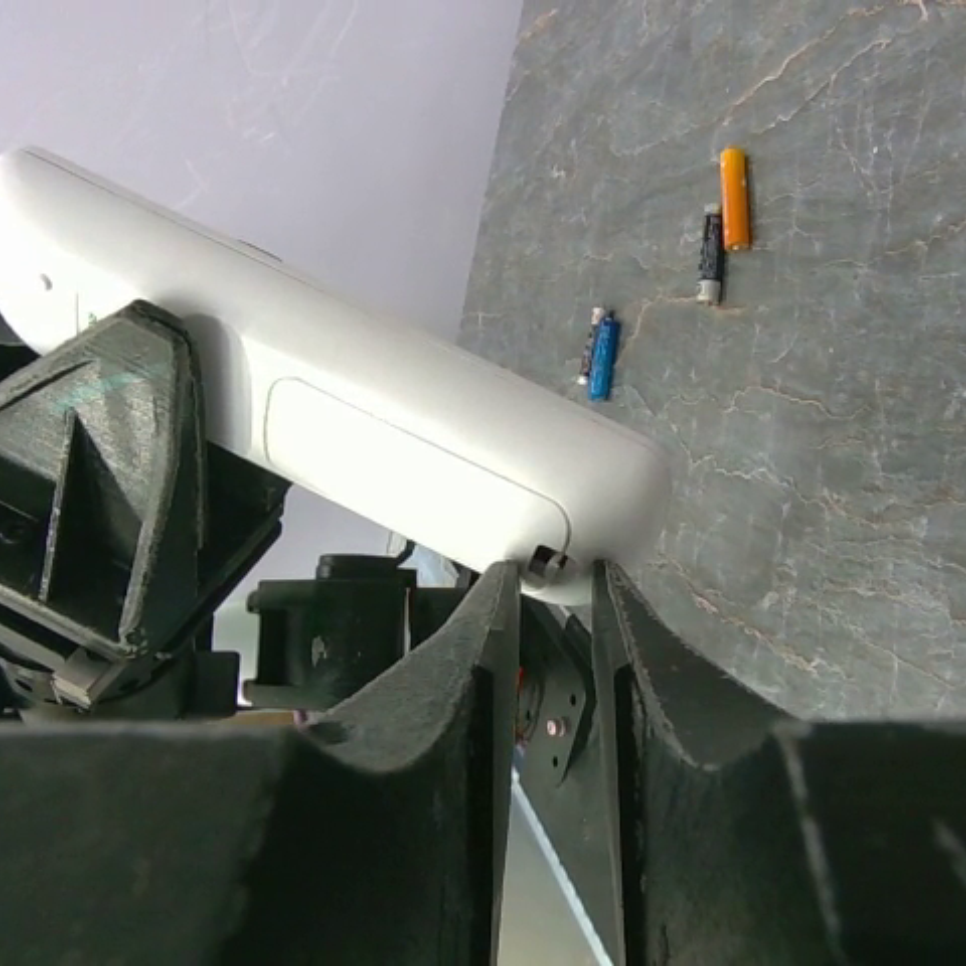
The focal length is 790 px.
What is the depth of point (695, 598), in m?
0.34
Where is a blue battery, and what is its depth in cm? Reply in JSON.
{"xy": [610, 331], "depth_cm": 41.1}
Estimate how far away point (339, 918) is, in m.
0.04
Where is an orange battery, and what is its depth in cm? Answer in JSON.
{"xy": [731, 159], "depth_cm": 32.5}
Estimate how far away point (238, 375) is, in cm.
14.3
